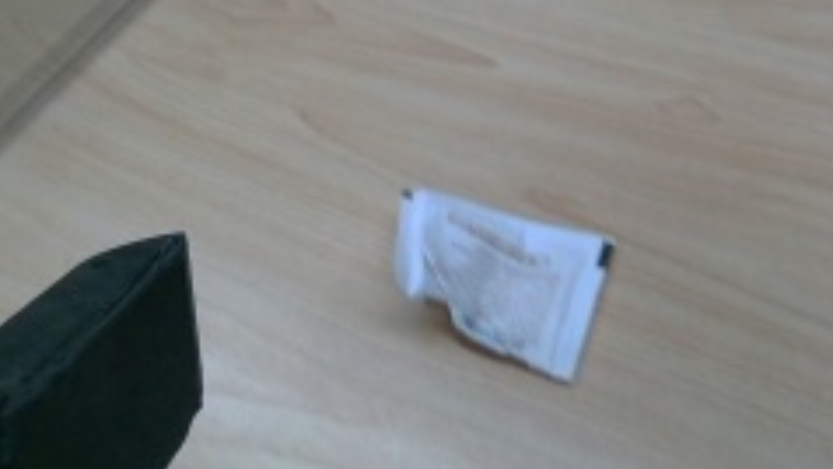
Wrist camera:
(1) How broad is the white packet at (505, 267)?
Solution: 2 inches.
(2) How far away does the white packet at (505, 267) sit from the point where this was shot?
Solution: 9 inches.
